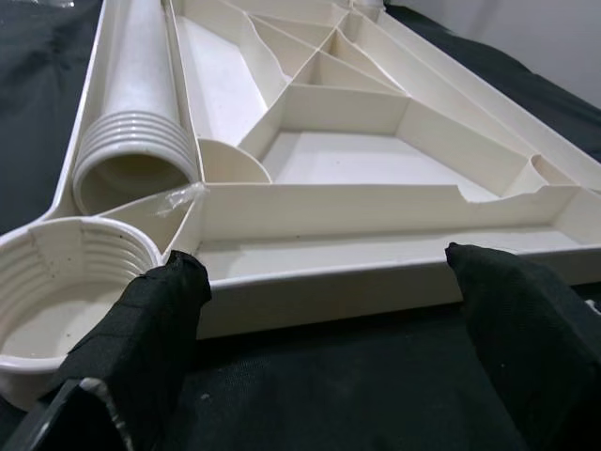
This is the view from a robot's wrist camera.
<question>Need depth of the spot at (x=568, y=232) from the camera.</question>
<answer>25.5 centimetres.</answer>
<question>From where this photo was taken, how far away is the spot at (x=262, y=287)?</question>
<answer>13.1 centimetres.</answer>
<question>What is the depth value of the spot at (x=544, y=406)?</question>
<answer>6.8 centimetres.</answer>
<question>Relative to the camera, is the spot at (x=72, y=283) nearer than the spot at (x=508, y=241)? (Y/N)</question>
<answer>Y.</answer>
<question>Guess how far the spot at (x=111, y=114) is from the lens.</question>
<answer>16.0 centimetres.</answer>
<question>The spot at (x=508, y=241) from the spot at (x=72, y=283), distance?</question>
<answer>23.1 centimetres.</answer>
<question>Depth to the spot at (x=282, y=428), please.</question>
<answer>12.5 centimetres.</answer>
